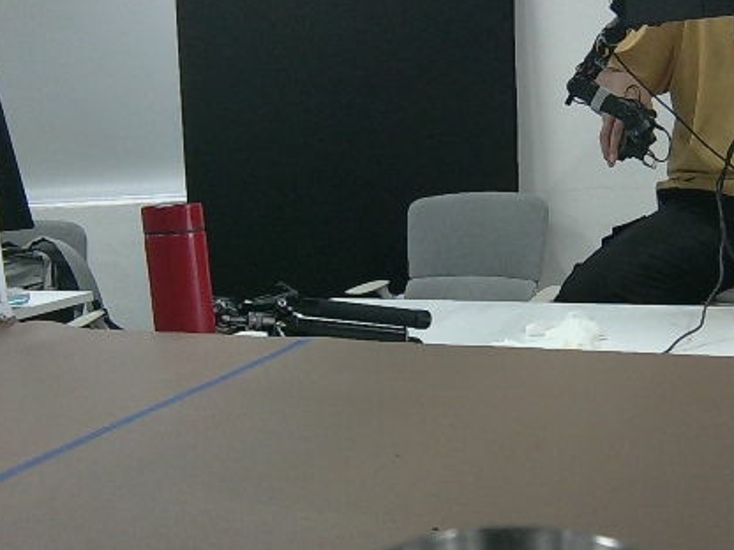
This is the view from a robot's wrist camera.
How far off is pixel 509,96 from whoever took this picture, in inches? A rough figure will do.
96
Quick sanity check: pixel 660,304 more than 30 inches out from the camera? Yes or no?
Yes
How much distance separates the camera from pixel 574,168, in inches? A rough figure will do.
97
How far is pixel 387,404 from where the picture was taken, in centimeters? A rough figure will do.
55
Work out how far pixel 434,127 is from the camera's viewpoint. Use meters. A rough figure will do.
2.54
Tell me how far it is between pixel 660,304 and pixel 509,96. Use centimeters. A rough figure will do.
123
